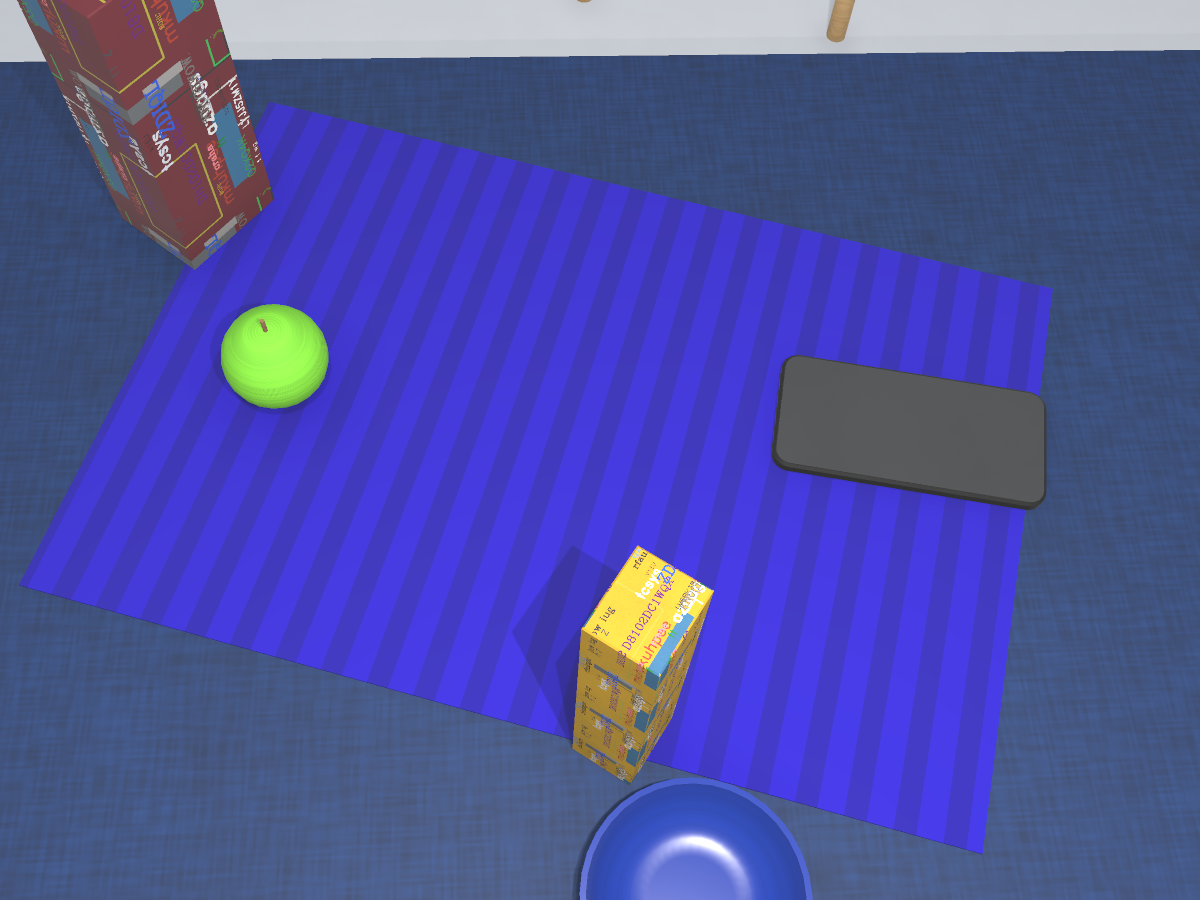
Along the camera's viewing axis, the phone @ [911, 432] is 745 millimeters out.
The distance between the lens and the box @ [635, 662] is 485 millimeters.
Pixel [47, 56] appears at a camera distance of 675 millimeters.
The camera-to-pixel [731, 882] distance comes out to 630 millimeters.
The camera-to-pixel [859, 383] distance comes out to 759 millimeters.
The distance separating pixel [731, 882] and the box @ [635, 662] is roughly 204 millimeters.
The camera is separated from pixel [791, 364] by 764 millimeters.
